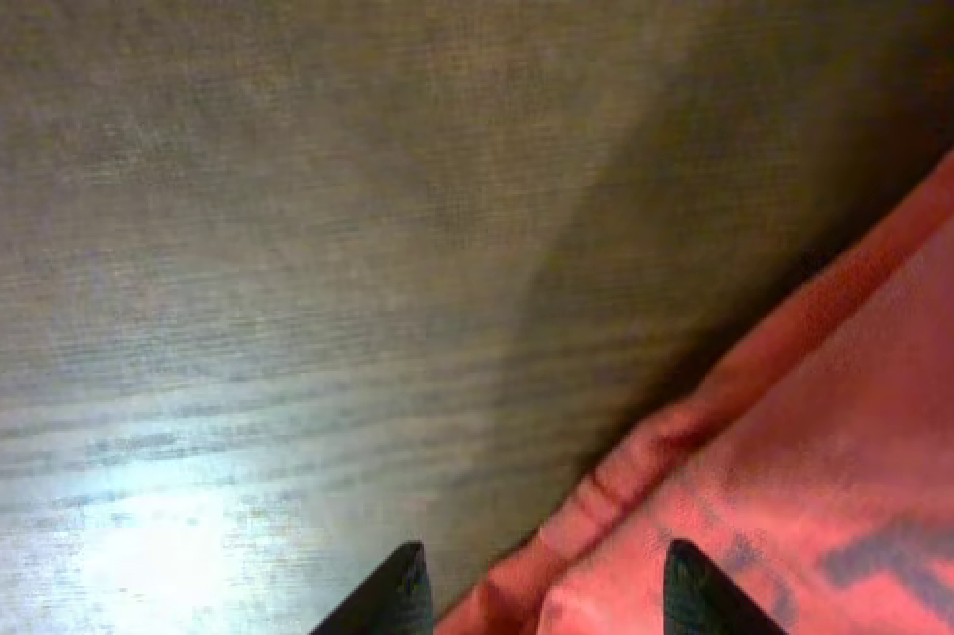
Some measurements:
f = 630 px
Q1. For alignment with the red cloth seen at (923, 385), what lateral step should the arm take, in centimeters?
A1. 6.8 cm to the right.

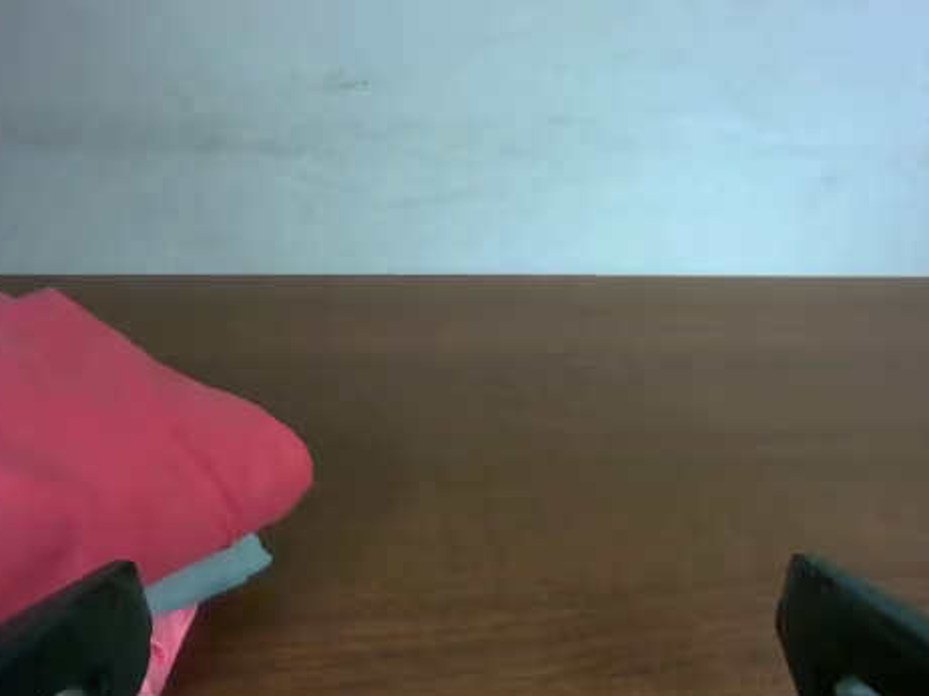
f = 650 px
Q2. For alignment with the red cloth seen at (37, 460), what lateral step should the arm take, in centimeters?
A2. 13.7 cm to the left.

